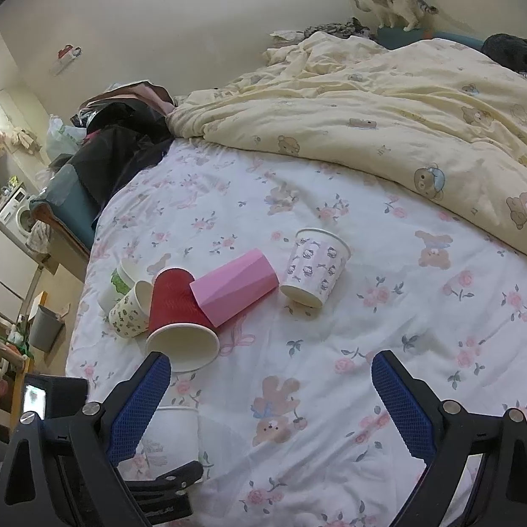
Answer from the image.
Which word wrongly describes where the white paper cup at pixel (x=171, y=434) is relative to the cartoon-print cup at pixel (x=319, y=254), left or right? right
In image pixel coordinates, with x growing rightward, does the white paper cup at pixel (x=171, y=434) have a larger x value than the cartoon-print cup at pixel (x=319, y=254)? no
